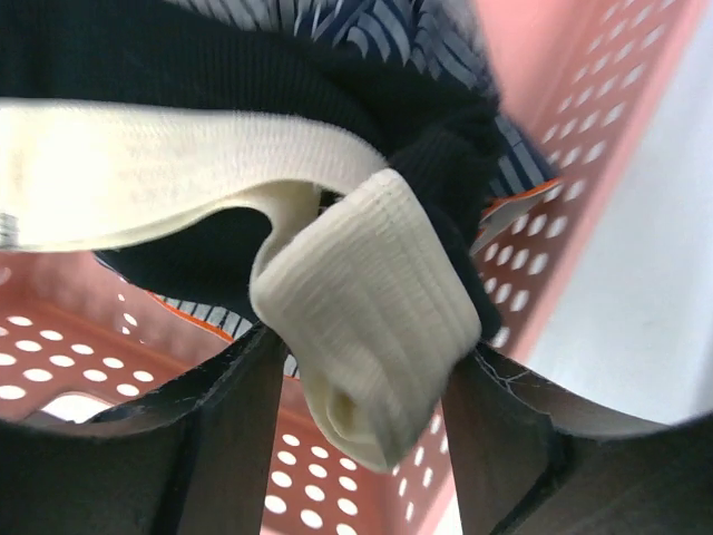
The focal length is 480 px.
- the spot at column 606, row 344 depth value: 9.8 inches
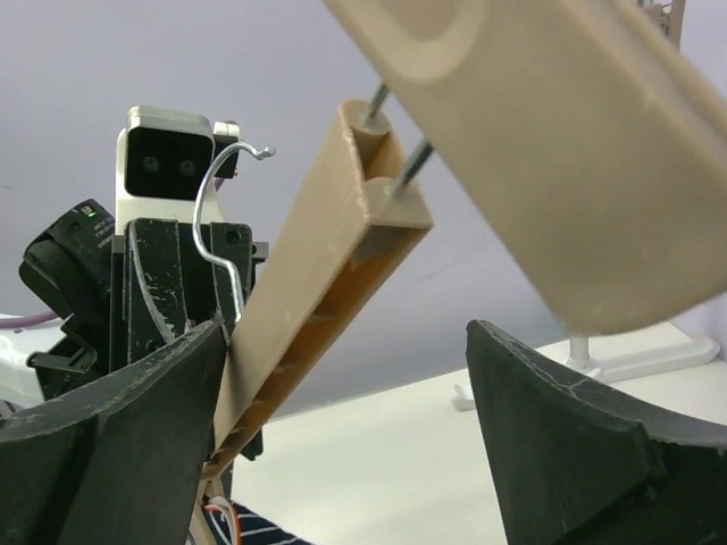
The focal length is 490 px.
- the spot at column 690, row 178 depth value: 1.6 inches
